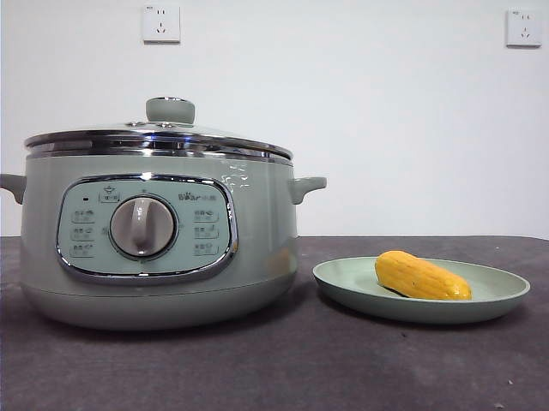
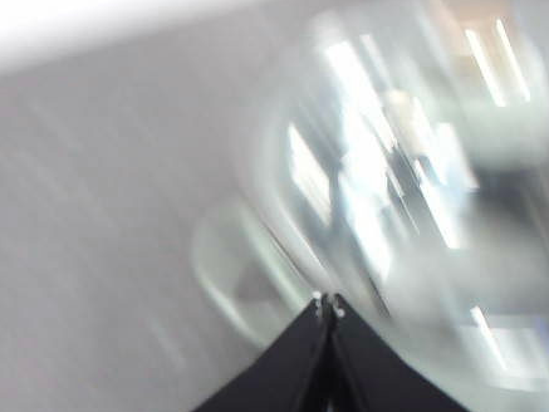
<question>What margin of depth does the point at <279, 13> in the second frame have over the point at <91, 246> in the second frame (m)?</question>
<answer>approximately 0.222m</answer>
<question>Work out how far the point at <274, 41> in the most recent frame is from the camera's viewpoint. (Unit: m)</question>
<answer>approximately 0.664m</answer>
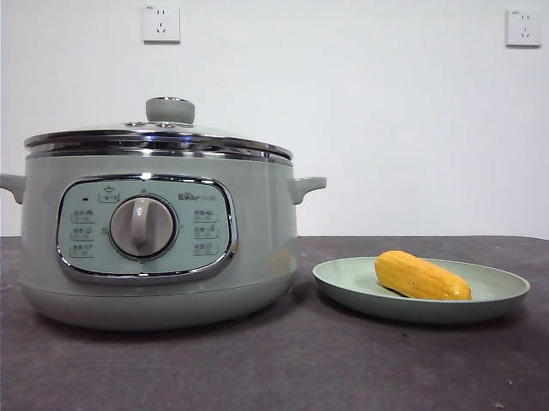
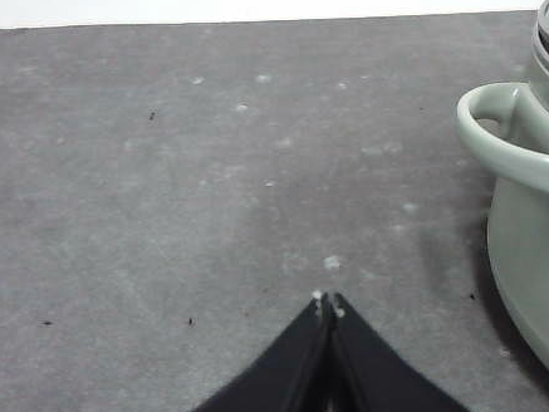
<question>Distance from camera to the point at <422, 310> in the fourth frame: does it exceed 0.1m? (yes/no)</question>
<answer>yes</answer>
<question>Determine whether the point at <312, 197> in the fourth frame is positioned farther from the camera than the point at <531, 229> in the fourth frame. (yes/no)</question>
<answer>yes</answer>
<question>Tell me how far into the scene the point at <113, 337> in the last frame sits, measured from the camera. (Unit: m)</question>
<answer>approximately 0.291m</answer>
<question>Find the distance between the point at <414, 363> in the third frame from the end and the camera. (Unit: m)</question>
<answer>approximately 0.330m</answer>
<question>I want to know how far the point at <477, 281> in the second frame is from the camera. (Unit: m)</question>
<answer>approximately 0.362m</answer>
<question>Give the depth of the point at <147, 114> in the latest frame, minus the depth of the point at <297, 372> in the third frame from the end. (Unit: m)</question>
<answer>0.411m</answer>
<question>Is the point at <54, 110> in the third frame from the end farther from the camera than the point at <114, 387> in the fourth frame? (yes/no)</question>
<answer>yes</answer>
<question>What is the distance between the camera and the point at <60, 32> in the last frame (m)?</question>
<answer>approximately 0.716m</answer>
